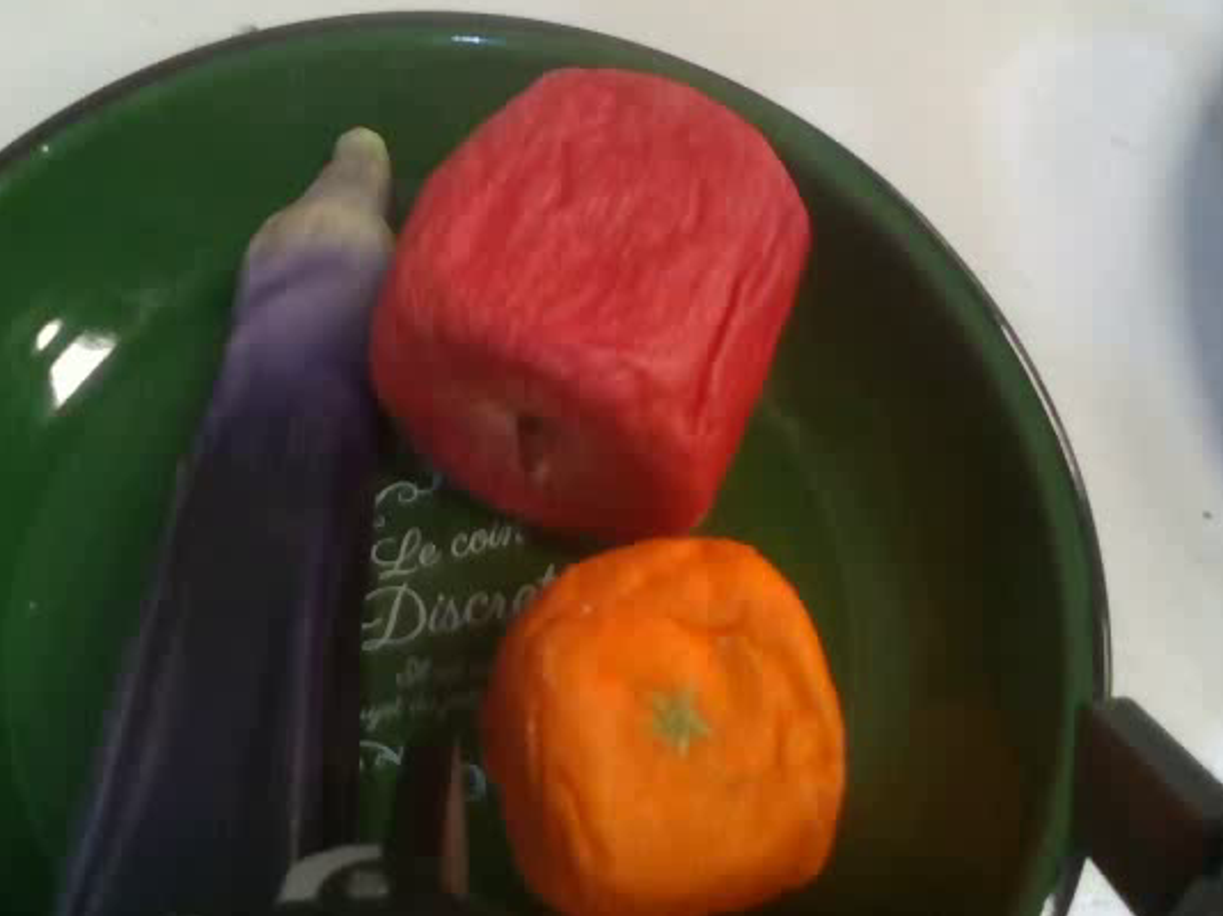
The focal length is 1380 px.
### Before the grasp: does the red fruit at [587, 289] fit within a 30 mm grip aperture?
no

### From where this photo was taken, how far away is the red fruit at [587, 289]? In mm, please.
208 mm

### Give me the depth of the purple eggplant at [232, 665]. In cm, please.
20.9 cm

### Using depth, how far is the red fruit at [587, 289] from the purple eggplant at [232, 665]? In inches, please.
3.1 in

